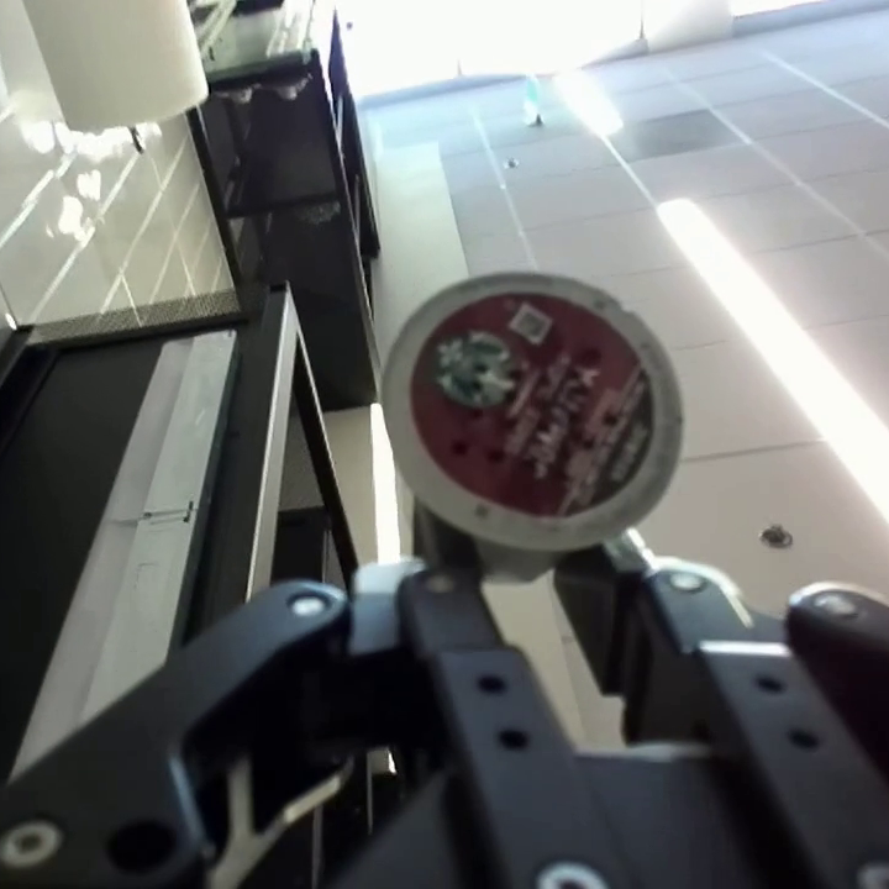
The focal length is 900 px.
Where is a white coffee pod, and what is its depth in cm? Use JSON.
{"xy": [540, 413], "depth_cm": 13.6}
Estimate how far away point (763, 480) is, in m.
2.088
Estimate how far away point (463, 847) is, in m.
0.079
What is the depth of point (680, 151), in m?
3.526
